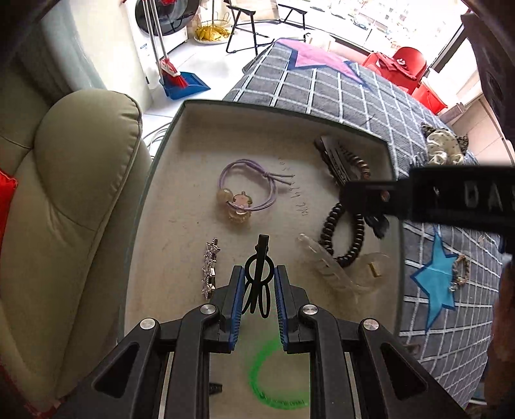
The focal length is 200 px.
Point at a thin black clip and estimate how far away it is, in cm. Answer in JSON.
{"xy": [257, 280], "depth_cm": 13.8}
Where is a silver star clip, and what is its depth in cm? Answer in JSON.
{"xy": [211, 267], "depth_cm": 14.0}
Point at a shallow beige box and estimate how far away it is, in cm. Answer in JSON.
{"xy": [193, 180], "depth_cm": 16.3}
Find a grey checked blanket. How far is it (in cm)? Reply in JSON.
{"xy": [354, 97], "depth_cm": 23.8}
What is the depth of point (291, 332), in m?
0.07
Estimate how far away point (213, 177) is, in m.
0.17
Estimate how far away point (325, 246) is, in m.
0.15
